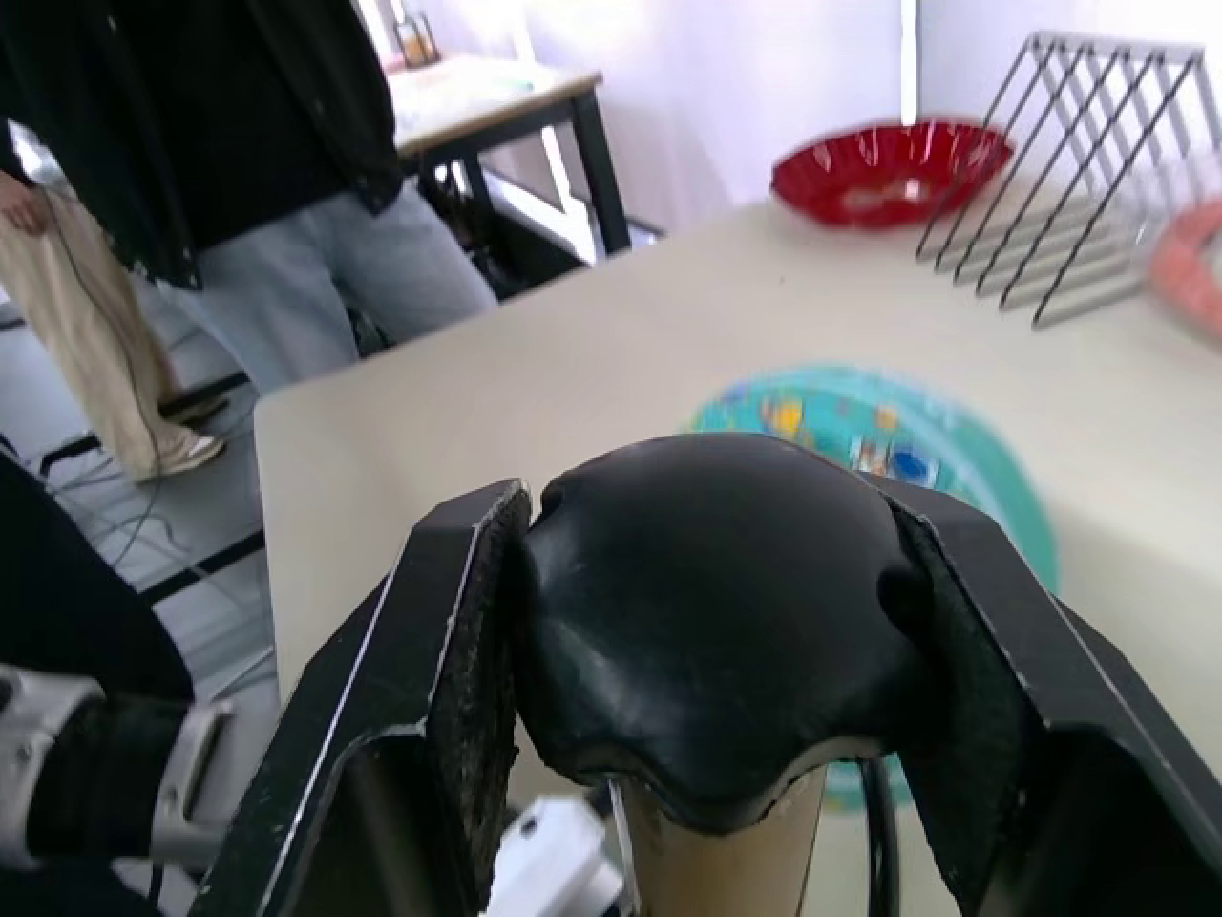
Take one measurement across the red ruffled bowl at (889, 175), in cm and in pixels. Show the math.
Actual size ~ 22.5 cm
Opposite edges: (776, 192), (1010, 157)
Size in pixels = sqrt((1010 - 776)**2 + (192 - 157)**2) = 237 px
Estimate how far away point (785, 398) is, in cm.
26.4
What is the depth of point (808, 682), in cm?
6.2
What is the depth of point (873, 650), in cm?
6.5
